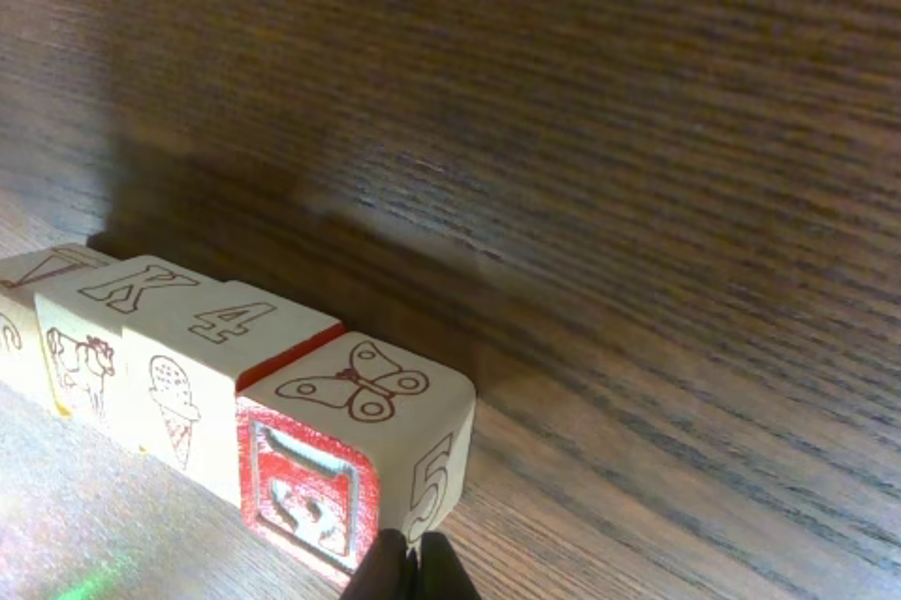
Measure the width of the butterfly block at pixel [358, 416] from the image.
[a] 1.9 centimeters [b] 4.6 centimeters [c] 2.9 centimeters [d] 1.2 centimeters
[b]
